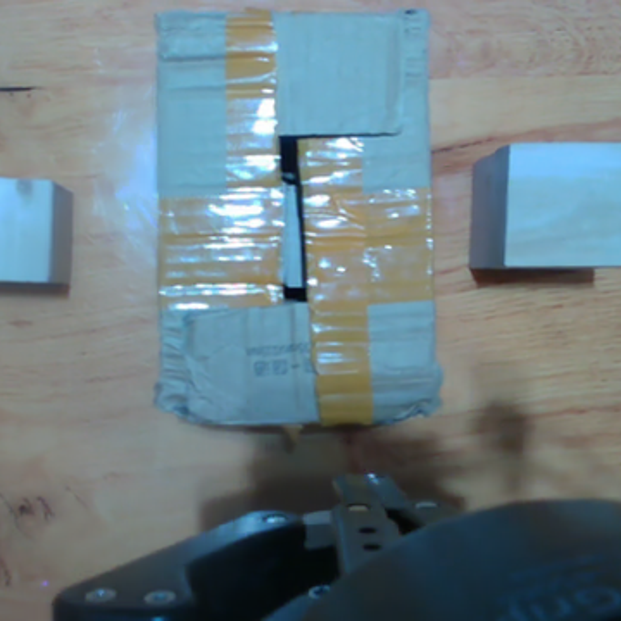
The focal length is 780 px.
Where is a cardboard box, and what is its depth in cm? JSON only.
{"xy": [292, 225], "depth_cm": 31.5}
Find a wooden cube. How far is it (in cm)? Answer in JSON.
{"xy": [556, 206], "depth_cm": 36.5}
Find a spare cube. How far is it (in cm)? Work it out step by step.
Position in the image: (9, 232)
Opposite edges: (8, 284), (11, 179)
Span in the image = sqrt((11 - 8)^2 + (284 - 179)^2) = 105 px
True span ≈ 5.1 cm
Depth = focal length * true span / span in the image = 780 * 5.1 / 105 = 37.9 cm
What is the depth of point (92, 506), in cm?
43.3
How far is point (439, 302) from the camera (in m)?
0.426
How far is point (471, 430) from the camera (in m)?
0.428
